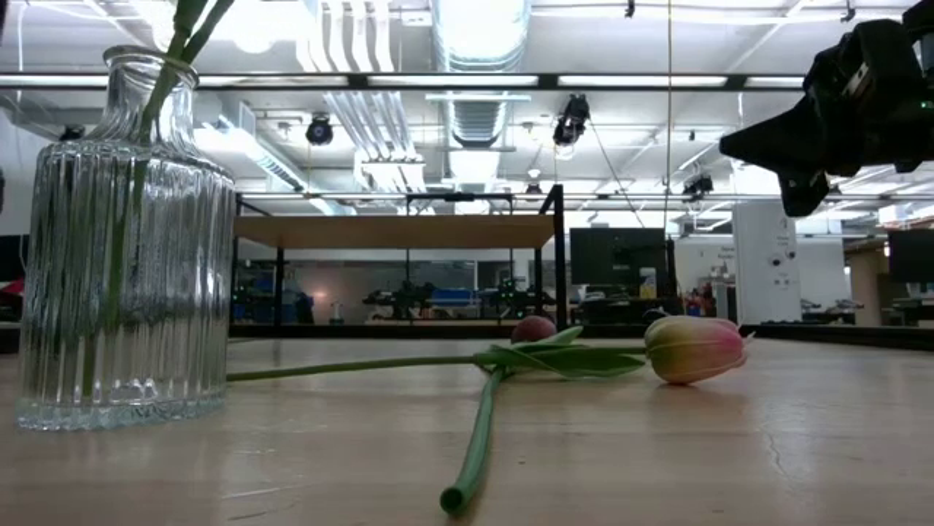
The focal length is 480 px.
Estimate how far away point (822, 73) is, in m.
0.422
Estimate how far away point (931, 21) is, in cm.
38.2
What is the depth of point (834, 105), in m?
0.372
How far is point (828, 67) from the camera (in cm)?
41.3
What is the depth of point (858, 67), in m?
0.391
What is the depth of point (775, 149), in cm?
39.4
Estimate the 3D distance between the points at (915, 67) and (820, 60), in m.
0.124
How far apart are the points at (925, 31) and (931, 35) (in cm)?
0.9
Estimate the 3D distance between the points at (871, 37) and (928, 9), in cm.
12.5
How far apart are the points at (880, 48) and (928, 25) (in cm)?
12.6
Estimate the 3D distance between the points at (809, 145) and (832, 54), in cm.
9.5
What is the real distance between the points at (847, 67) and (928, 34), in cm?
6.4
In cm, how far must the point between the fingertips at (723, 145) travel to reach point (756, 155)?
2.8
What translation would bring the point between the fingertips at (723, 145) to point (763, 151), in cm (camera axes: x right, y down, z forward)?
2.3, 1.0, -2.1
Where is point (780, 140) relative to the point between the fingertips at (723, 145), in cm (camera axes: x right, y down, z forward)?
3.1, 0.4, -3.0
